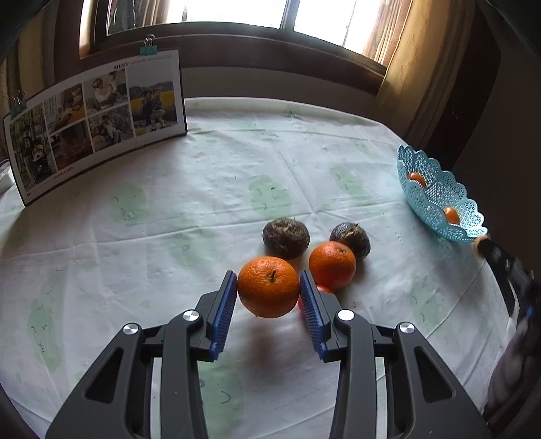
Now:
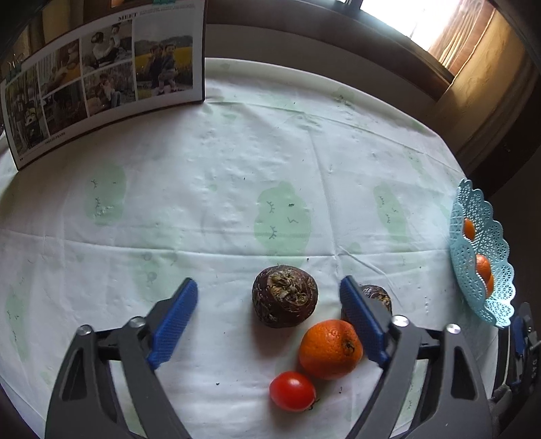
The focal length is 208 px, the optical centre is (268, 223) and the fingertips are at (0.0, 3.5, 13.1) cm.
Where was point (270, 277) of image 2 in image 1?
[273, 223]
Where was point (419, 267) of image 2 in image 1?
[382, 213]
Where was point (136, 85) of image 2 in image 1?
[133, 124]
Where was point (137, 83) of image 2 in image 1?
[134, 122]
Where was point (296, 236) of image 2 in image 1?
[282, 206]
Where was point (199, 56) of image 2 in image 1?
[179, 97]
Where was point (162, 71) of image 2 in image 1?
[153, 111]
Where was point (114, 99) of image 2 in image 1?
[116, 137]
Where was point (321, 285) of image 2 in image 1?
[310, 232]
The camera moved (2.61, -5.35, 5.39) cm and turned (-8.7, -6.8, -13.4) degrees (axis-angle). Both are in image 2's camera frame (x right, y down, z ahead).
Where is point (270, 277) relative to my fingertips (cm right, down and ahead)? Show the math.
In image 1: (273, 223)
Lens distortion: small
Corrected for the turn = (273, 223) rotated by (8.7, 6.8, 13.4) degrees = (302, 195)
Shift in y = 195 - 277 = -82 px
Pixels from centre = 195 - 223 = -28 px
Depth = (focal length * move down - pixels from centre * move ahead) / shift = (208 * (-5.35) - (-28) * 5.39) / (-82) = (-1112.8 - (-150.92)) / (-82) = -961.88 / (-82) = 11.7 cm
Right of the camera = (x - centre x) * depth / focal length = (270 - 268) * 11.7 / 208 = 0.1 cm
Down from the camera = (y - centre y) * depth / focal length = (277 - 223) * 11.7 / 208 = 3.0 cm
From the fingertips = (right, down, depth) - fingertips = (0.1, 3.0, 11.7) - (0.0, 3.5, 13.1) = (0.1, -0.5, -1.4) cm
Between the fingers? yes
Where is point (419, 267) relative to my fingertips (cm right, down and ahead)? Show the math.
In image 1: (382, 213)
Lens distortion: too large to triangulate
Estimated depth: about 16.7 cm
Right of the camera: about 15.3 cm
Down from the camera: about 4.5 cm
From the fingertips = (right, down, depth) - fingertips = (15.3, 4.5, 16.7) - (0.0, 3.5, 13.1) = (15.3, 1.0, 3.6) cm
Between the fingers? no
